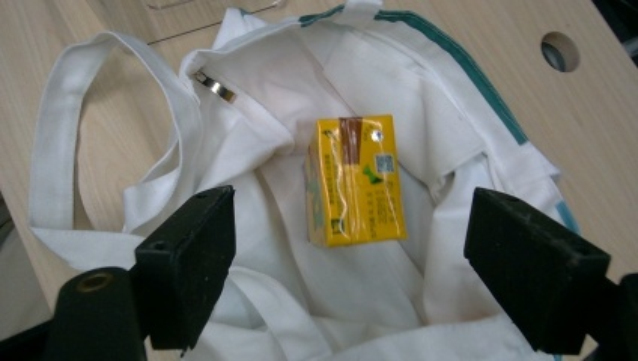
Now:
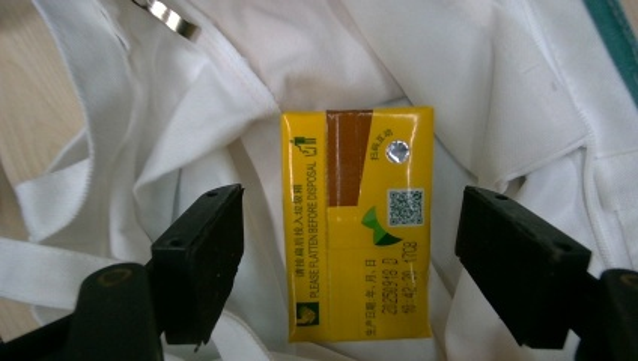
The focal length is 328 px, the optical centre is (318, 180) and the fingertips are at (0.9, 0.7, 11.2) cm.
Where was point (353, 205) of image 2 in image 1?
[357, 163]
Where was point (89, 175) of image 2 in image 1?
[177, 179]
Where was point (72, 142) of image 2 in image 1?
[160, 161]
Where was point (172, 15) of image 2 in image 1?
[218, 86]
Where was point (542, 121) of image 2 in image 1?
[457, 138]
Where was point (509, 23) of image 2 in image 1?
[430, 87]
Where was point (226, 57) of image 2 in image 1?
[255, 111]
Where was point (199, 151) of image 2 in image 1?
[242, 168]
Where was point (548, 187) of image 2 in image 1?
[472, 180]
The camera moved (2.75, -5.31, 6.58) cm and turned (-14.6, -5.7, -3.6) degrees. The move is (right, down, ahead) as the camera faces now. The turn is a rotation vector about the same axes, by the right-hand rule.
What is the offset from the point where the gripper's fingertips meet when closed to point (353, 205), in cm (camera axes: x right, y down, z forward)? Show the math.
Match in image 1: (357, 163)
Lens distortion: small
Without the rotation = (357, 163) rotated by (14.6, 5.7, 3.6) degrees = (397, 79)
Disparity in y = 79 - 205 = -126 px
Pixels from centre = 79 - 180 = -101 px
Depth = (focal length * move down - pixels from centre * move ahead) / disparity = (328 * (-5.31) - (-101) * 6.58) / (-126) = (-1741.68 - (-664.58)) / (-126) = -1077.1 / (-126) = 8.5 cm
Right of the camera = (x - centre x) * depth / focal length = (353 - 318) * 8.5 / 328 = 0.9 cm
Down from the camera = (y - centre y) * depth / focal length = (205 - 180) * 8.5 / 328 = 0.6 cm
Offset = (right, down, depth) - fingertips = (0.9, 0.6, 8.5) - (0.9, 0.7, 11.2) = (0.0, -0.1, -2.7) cm
Is that point where the fingertips would close? maybe
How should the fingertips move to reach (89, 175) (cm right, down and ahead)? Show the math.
Match in image 1: (177, 179)
Lens distortion: small
Without the rotation = (177, 179) rotated by (14.6, 5.7, 3.6) degrees = (213, 87)
Disparity in x = 213 - 89 = 124 px
Pixels from centre = 213 - 318 = -105 px
Depth = (focal length * move right - pixels from centre * move ahead) / disparity = (328 * 2.75 - (-105) * 6.58) / 124 = (902 - (-690.9)) / 124 = 1592.9 / 124 = 12.8 cm
Right of the camera = (x - centre x) * depth / focal length = (89 - 318) * 12.8 / 328 = -8.9 cm
Down from the camera = (y - centre y) * depth / focal length = (175 - 180) * 12.8 / 328 = -0.2 cm
Offset = (right, down, depth) - fingertips = (-8.9, -0.2, 12.8) - (0.9, 0.7, 11.2) = (-9.8, -0.9, 1.6) cm
Is that point where the fingertips would close? no
